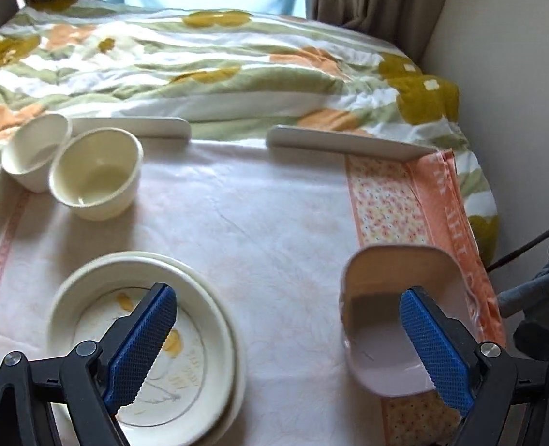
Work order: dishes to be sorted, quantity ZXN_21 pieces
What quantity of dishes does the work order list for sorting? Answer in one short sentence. The work order lists ZXN_21 pieces.
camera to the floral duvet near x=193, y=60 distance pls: 81 cm
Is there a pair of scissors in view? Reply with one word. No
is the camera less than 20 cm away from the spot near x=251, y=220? no
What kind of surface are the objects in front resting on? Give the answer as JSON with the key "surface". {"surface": "pale pinkish covering with a patterned orange border"}
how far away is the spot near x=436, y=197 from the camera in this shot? 39 cm
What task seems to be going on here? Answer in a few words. Picking up or arranging dishes
